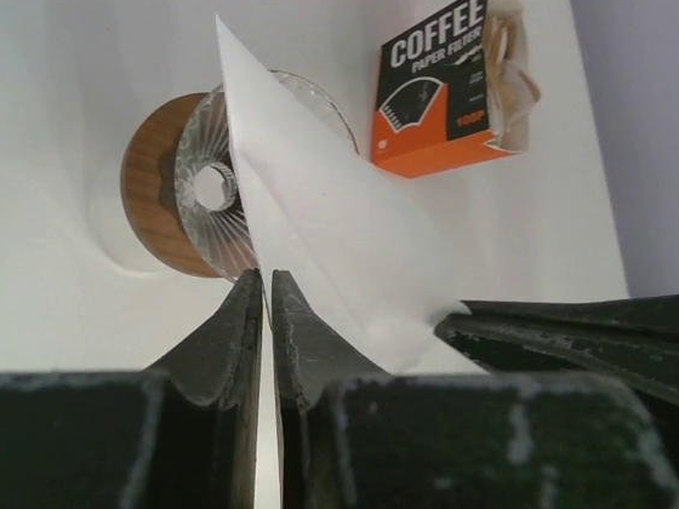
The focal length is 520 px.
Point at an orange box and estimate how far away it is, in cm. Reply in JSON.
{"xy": [445, 127], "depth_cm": 44.1}
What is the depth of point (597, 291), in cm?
67.7
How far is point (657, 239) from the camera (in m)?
0.724
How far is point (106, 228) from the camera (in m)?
0.388
